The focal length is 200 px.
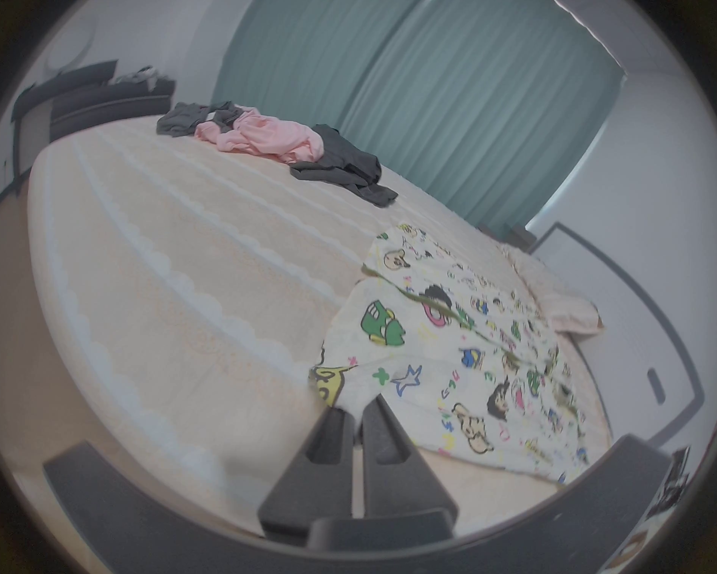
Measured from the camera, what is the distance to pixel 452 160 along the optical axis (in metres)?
1.23

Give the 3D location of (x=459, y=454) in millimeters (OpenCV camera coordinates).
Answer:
(68, 111, 97)

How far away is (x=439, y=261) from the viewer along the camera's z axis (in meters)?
0.34

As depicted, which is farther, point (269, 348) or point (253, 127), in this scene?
point (253, 127)

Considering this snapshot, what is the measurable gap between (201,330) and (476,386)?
0.23 metres

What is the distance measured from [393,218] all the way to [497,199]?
1512 millimetres

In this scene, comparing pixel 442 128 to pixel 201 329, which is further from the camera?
pixel 442 128

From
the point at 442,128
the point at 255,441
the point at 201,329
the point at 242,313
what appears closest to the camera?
the point at 255,441

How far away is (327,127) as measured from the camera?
1.584 feet

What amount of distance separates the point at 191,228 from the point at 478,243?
93.4 cm

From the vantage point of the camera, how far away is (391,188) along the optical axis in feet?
2.14

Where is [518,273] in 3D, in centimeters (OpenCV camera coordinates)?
(76.5, -6.3, 77.8)

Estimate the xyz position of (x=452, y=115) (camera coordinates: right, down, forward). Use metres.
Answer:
(0.675, -1.231, 1.037)

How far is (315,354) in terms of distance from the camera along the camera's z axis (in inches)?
5.08

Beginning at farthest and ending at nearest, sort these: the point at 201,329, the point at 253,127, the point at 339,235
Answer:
1. the point at 253,127
2. the point at 339,235
3. the point at 201,329

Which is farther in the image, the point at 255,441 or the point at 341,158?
the point at 341,158

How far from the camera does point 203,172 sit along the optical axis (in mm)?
216

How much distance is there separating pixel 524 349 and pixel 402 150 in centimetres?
150.9

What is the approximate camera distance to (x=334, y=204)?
0.32 meters

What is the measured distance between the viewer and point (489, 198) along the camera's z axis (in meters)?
1.33

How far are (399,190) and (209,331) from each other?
2.502 feet

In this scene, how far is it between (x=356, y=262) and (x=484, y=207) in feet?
5.50

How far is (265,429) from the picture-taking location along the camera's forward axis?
85 mm
